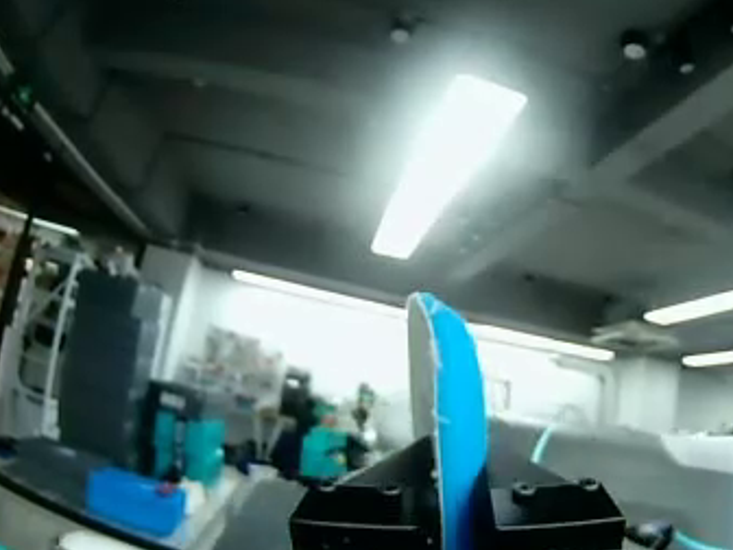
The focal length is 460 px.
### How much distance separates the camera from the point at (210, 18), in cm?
230.1 centimetres

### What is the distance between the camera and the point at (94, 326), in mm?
1644 millimetres

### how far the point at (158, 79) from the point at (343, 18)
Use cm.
168.0 centimetres

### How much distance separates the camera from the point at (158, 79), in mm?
2991 millimetres

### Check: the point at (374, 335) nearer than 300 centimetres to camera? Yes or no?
no

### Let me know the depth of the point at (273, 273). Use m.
5.096 metres

